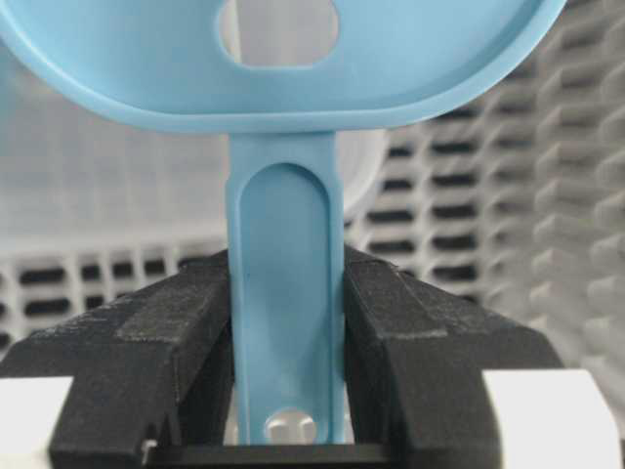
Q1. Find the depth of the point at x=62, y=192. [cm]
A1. Approximately 21.3 cm

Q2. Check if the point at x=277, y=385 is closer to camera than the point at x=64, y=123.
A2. Yep

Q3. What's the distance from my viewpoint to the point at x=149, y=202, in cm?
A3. Approximately 21.4 cm

